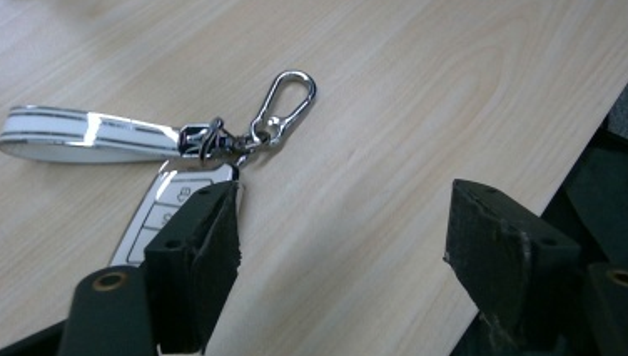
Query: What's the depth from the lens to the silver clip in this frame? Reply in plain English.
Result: Somewhere near 17.7 centimeters.
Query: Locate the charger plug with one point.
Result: I can't answer that: there isn't a charger plug in the photo.
